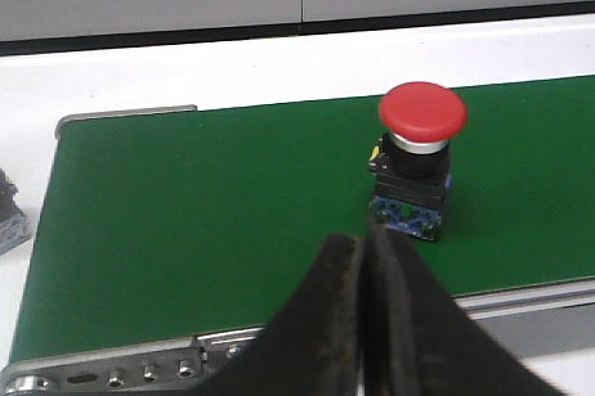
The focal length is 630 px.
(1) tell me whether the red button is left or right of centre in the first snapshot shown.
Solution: Right
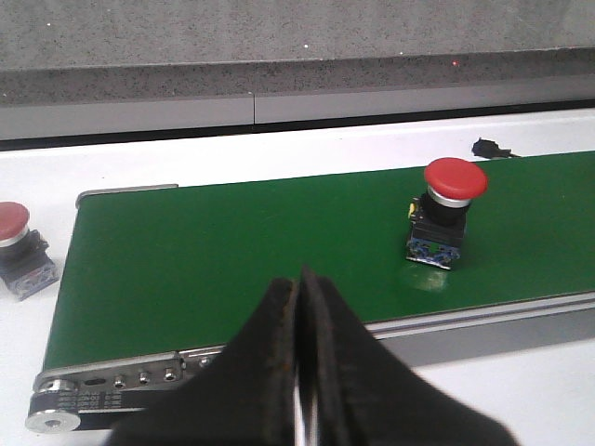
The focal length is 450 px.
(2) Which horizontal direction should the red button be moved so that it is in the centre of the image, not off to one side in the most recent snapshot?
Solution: Left
